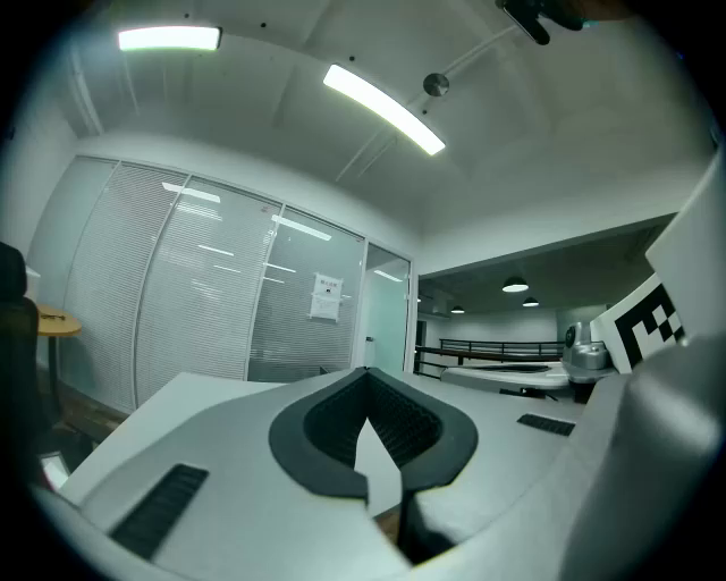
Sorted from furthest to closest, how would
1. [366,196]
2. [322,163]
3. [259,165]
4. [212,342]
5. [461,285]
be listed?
[461,285], [366,196], [322,163], [259,165], [212,342]

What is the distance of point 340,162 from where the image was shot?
212.2 cm

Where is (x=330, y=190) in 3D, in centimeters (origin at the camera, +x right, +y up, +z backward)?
(-42.0, 124.1, -199.6)

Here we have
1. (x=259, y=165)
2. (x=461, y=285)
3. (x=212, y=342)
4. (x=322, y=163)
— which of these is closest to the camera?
(x=212, y=342)

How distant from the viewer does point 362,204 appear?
2258 mm

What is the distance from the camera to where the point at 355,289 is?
204.4cm

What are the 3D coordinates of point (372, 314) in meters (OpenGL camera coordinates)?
(0.124, -0.379, -2.303)

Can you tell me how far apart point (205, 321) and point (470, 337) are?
7.491 meters

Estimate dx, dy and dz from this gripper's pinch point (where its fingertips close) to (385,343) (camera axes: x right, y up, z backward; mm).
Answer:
(302, -756, -2269)

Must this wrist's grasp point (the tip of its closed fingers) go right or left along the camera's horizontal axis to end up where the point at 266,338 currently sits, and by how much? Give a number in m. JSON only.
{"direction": "left", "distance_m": 0.908}

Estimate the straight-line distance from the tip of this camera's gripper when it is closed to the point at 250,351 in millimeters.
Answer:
1673

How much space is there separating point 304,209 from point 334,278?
2.786ft

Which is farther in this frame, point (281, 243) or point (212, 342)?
point (281, 243)

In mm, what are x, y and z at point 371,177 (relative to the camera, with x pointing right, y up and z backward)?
(125, 1719, -2415)

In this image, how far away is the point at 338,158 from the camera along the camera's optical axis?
2108mm

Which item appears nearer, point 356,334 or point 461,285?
point 356,334

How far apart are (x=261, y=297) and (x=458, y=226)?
2686mm

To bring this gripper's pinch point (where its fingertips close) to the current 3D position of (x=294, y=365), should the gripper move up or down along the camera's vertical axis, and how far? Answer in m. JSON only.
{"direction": "down", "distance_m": 0.724}

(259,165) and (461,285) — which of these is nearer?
(259,165)

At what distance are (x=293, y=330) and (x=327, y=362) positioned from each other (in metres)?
0.509

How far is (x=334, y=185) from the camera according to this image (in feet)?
6.662

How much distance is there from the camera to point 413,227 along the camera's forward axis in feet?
9.310

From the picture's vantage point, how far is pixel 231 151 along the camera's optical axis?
131.7 cm

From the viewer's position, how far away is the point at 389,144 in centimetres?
161.4

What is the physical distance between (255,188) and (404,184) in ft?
7.293

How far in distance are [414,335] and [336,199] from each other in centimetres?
221.3

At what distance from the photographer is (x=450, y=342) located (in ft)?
21.620
